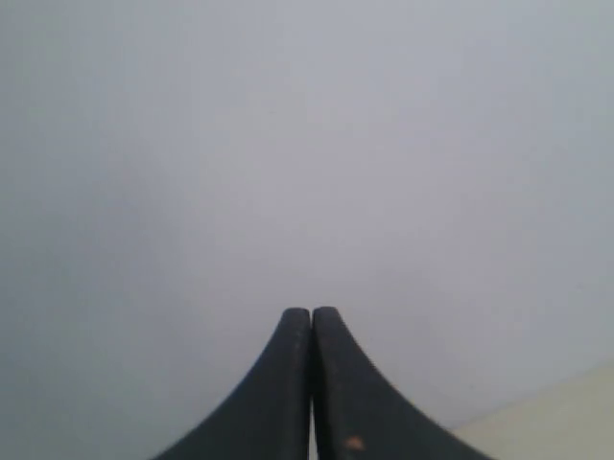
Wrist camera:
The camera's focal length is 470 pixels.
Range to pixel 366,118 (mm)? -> 635 millimetres
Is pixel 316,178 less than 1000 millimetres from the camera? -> Yes
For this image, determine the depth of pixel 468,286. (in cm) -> 65.8 centimetres
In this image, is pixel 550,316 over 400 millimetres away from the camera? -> Yes
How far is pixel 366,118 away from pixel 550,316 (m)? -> 0.365 metres
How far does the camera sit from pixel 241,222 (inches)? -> 26.9 inches
